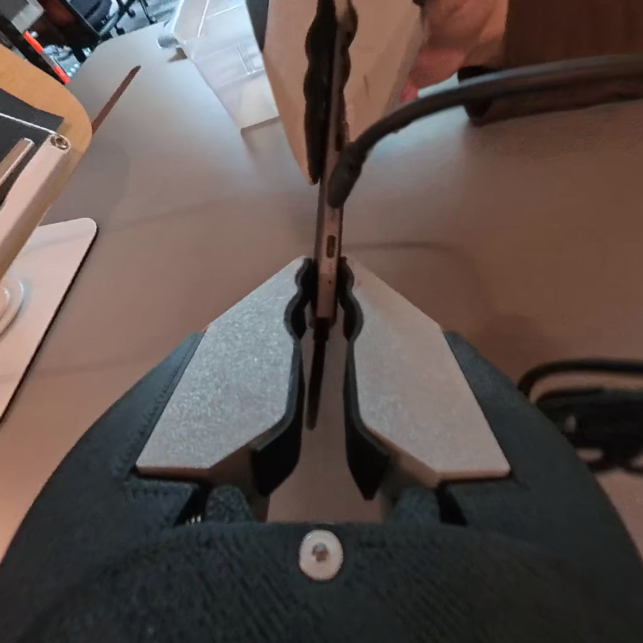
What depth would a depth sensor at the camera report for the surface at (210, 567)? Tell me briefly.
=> Somewhere near 2.0 in.
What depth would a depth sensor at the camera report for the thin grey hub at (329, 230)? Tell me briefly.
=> Somewhere near 5.0 in.
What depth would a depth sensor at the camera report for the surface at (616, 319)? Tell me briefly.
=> Somewhere near 7.4 in.
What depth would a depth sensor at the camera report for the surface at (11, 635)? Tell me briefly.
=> Somewhere near 1.9 in.
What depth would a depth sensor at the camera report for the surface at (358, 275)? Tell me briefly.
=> Somewhere near 4.6 in.
